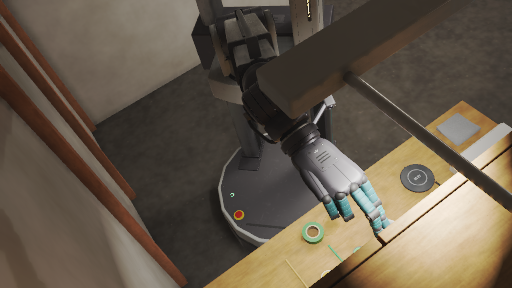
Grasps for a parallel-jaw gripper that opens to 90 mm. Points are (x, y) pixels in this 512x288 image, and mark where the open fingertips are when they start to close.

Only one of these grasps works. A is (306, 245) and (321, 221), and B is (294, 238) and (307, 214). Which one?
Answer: A

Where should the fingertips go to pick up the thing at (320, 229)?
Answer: [[298, 235], [328, 232]]

